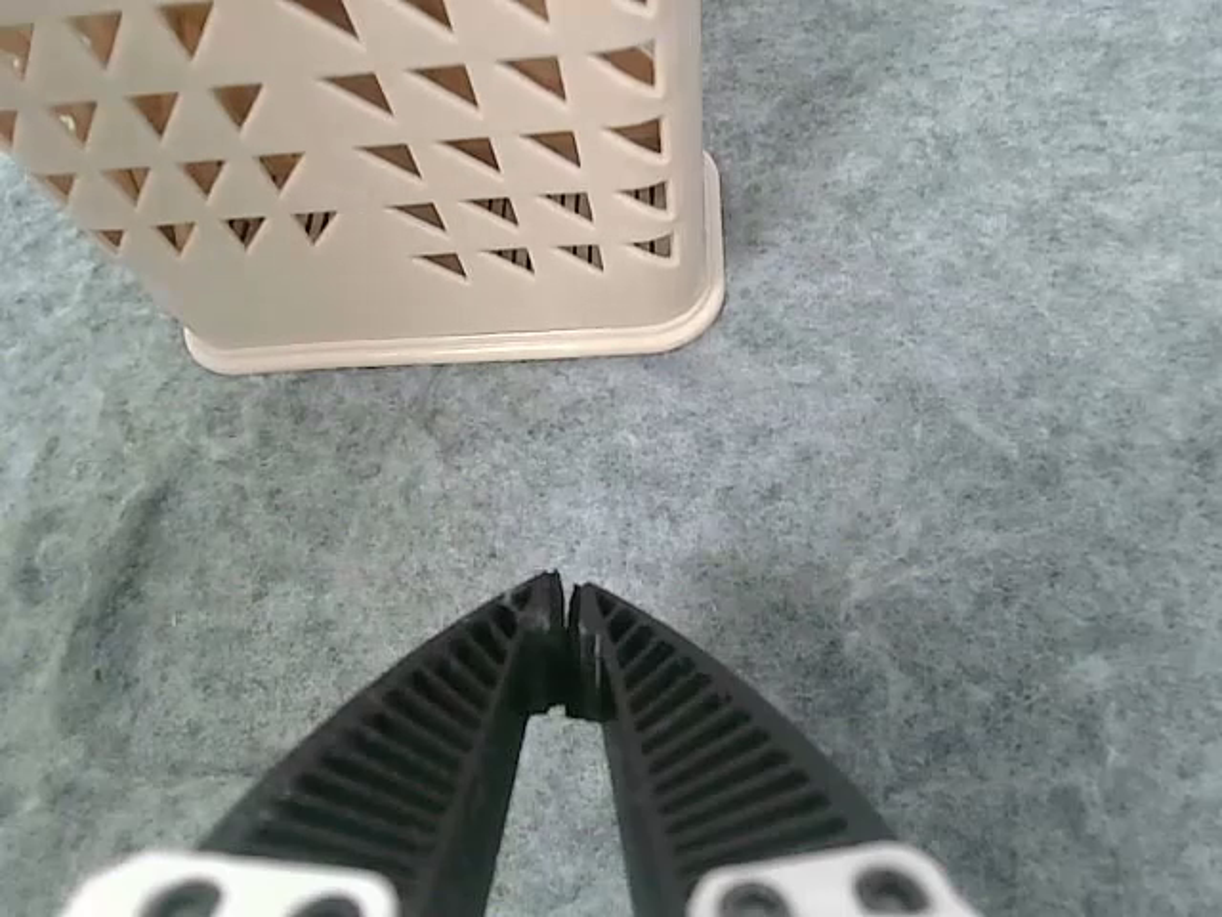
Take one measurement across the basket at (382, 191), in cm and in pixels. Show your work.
True span ≈ 15.2 cm
Edge pixels: (44, 187), (720, 187)
Apparent span = 720 - 44 = 676 px
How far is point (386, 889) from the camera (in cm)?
7.4
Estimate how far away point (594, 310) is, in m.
0.200
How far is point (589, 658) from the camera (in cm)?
11.7
